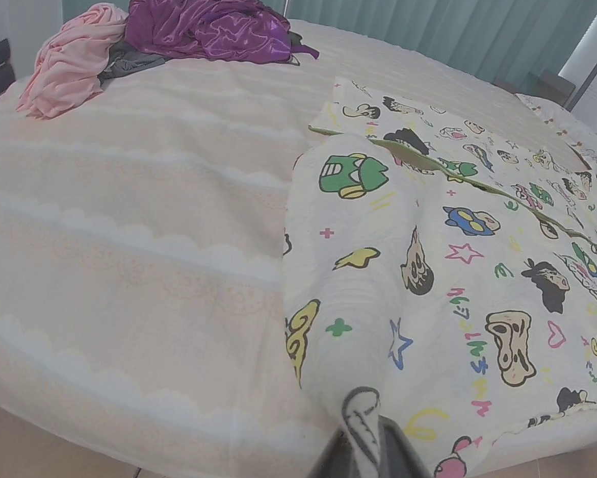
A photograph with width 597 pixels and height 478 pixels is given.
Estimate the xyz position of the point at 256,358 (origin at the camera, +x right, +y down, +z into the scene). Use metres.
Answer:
(-0.020, 0.052, 0.111)

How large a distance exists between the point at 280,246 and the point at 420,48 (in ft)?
5.48

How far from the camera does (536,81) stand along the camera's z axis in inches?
43.54

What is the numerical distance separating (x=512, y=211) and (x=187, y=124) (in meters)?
0.32

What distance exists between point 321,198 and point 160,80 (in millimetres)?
338

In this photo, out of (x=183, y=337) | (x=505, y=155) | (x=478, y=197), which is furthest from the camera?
(x=505, y=155)

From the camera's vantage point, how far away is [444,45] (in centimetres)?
118.7

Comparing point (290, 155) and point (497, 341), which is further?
point (290, 155)

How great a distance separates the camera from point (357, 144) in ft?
0.66

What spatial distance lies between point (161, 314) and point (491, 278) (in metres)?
0.20

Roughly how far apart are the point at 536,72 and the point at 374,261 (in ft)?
6.75

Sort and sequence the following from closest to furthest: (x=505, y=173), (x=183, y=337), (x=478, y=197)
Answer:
(x=183, y=337) < (x=478, y=197) < (x=505, y=173)

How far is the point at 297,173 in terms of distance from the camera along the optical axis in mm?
196

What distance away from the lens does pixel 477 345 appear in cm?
10.0

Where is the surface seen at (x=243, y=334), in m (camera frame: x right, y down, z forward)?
(-0.027, 0.043, 0.118)

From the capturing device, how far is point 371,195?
0.501ft

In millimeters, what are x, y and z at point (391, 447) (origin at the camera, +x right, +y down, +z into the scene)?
(22, 56, 54)

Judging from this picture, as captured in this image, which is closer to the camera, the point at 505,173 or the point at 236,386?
the point at 236,386

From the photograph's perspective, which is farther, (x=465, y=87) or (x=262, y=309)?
(x=465, y=87)

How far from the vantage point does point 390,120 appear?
0.883 ft

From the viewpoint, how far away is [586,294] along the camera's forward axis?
14.0 cm

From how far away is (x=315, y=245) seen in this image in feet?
0.44

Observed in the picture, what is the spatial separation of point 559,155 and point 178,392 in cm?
87.1
